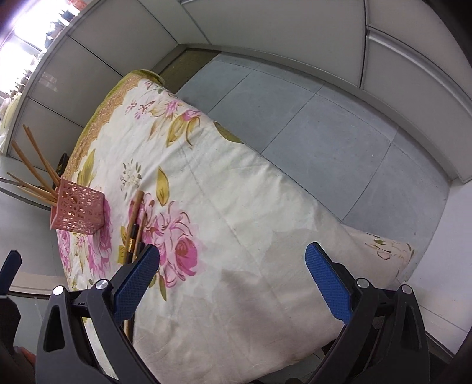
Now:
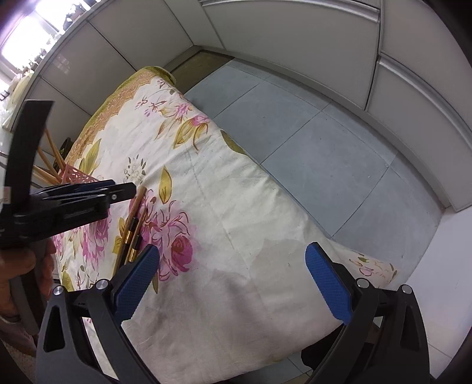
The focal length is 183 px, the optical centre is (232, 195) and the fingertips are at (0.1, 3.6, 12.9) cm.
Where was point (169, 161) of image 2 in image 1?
[164, 160]
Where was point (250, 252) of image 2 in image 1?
[259, 247]
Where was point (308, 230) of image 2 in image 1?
[320, 216]
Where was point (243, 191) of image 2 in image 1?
[245, 182]
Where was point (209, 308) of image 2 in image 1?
[222, 311]
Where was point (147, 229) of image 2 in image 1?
[148, 234]
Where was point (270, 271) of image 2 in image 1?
[284, 266]
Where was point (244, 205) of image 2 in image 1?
[247, 196]
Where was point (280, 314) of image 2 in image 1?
[299, 311]
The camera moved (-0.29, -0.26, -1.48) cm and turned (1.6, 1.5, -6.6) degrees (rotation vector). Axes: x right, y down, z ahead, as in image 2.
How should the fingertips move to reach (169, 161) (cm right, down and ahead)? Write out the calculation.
Match in image 1: (164, 160)
Lens distortion: small
Corrected for the turn = (164, 160) rotated by (-1.6, -1.5, 6.6) degrees = (163, 157)
Shift in x = 163 - 169 = -6 px, too small to triangulate
Depth ≈ 23.6 cm
Right of the camera ≈ -8.7 cm
Down from the camera ≈ -4.7 cm
Offset = (right, down, depth) - fingertips = (-8.7, -4.7, 23.6) - (0.1, 3.6, 12.9) = (-8.8, -8.3, 10.7) cm
Between the fingers? no
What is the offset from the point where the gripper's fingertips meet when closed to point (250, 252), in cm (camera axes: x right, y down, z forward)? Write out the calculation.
Match in image 1: (259, 247)
Lens distortion: small
Corrected for the turn = (259, 247) rotated by (-1.6, -1.5, 6.6) degrees = (248, 255)
Shift in y = 255 - 252 = 3 px, too small to triangulate
Depth ≈ 16.3 cm
Right of the camera ≈ 1.7 cm
Down from the camera ≈ 5.3 cm
Offset = (right, down, depth) - fingertips = (1.7, 5.3, 16.3) - (0.1, 3.6, 12.9) = (1.6, 1.7, 3.4) cm
Between the fingers? no
